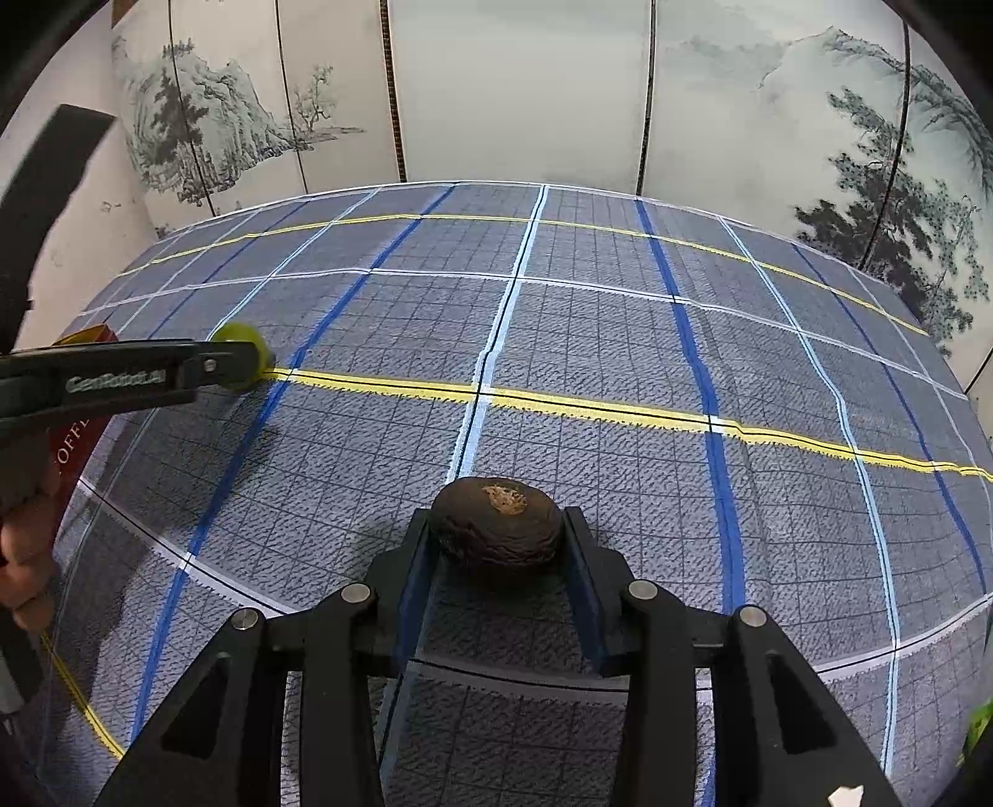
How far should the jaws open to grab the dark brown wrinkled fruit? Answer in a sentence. The real width of the dark brown wrinkled fruit is roughly 3.8 cm.
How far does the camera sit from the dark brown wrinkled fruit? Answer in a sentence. From where the picture was taken, the dark brown wrinkled fruit is about 10.1 cm away.
